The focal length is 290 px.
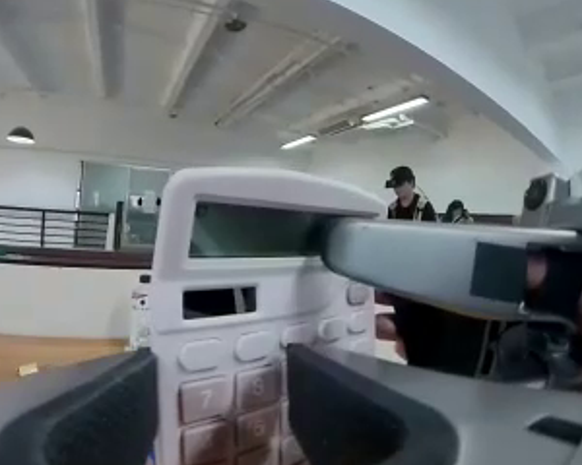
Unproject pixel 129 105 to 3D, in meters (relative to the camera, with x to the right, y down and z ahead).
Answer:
(-3.170, -2.582, 4.905)

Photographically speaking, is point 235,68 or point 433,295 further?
point 235,68

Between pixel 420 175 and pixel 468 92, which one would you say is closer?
pixel 468 92

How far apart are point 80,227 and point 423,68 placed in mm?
5816

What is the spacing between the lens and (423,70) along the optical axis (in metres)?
1.688

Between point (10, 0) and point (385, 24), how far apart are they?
12.747 ft

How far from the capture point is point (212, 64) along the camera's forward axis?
3839 mm

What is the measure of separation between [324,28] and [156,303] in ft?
5.312

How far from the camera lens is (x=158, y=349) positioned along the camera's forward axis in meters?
0.096

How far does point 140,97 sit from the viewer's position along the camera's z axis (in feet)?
15.466

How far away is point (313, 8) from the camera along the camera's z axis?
1.155 m

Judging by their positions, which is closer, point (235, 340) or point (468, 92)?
point (235, 340)

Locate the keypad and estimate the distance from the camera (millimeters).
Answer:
(249, 343), 112 millimeters

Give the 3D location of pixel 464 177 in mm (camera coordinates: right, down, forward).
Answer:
(2748, -806, 4433)

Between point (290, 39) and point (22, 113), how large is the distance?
4993mm

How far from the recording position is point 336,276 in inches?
5.24

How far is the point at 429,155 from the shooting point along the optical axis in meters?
4.815

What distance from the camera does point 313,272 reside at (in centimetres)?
12.6
